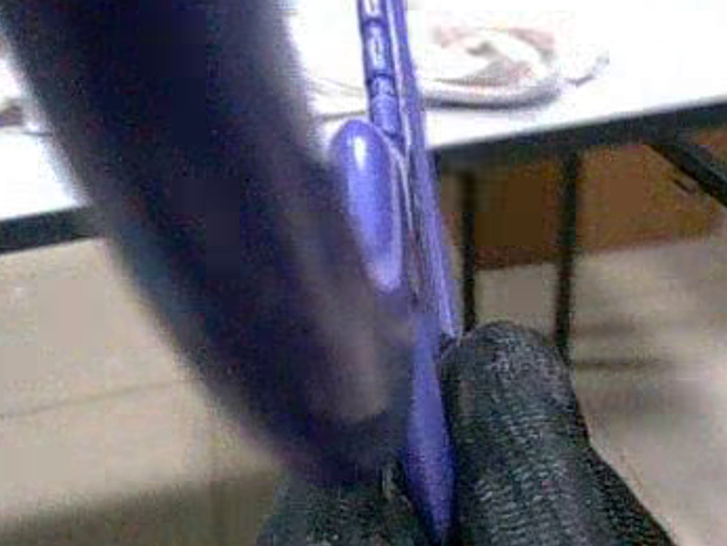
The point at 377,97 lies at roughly 108 mm from the camera.
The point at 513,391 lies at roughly 75 mm from the camera.
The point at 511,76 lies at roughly 410 mm from the camera.
